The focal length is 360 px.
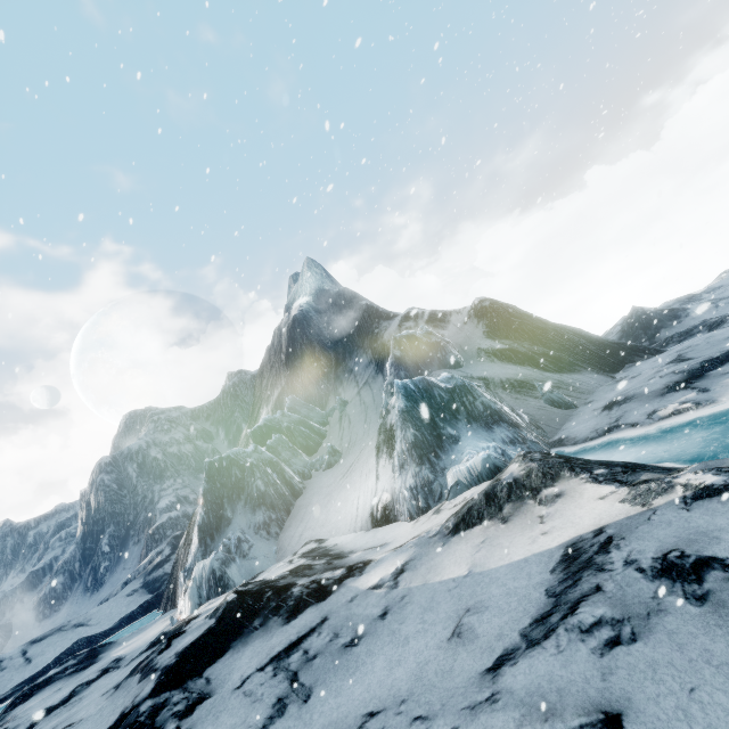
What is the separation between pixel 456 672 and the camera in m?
4.88

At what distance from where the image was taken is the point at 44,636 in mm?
30641

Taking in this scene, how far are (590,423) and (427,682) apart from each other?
13482mm

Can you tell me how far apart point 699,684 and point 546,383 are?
2041 cm

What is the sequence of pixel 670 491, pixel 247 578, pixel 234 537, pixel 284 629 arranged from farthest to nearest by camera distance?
1. pixel 234 537
2. pixel 247 578
3. pixel 284 629
4. pixel 670 491

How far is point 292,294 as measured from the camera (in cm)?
5741

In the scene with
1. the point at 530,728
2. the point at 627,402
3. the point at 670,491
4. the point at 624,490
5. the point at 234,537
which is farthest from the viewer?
the point at 234,537

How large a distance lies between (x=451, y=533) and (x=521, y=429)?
8.32 m

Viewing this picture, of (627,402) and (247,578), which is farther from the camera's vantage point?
(247,578)

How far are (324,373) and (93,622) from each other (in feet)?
98.3

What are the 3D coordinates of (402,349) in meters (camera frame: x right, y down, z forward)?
(2.87, -1.16, 27.41)

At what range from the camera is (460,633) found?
18.6ft

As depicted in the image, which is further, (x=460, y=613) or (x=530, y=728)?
(x=460, y=613)

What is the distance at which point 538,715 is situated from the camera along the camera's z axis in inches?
137

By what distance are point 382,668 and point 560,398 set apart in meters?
17.8

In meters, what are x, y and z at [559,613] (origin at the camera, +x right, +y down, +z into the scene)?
(2.51, 3.20, 4.68)

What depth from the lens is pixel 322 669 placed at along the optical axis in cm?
666

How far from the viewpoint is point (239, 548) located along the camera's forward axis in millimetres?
19234

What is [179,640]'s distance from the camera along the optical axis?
995 centimetres

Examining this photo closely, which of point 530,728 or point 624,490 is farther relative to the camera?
point 624,490

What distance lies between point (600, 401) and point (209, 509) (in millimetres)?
23046

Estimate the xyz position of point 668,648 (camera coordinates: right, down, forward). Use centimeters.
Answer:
(291, 272, 349)

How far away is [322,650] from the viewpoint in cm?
718
